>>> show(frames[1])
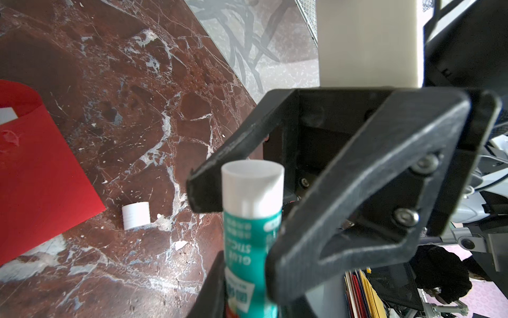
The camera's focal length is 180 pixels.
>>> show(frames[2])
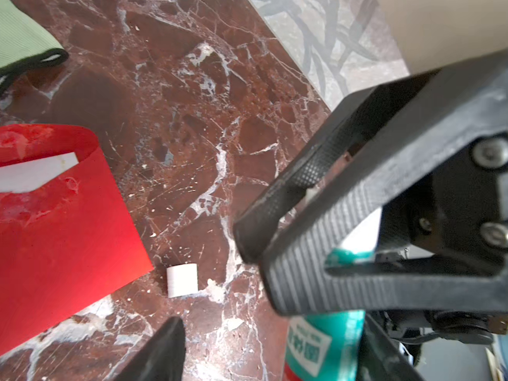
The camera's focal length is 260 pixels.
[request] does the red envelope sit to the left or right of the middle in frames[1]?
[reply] left
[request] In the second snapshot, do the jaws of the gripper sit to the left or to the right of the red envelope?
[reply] right
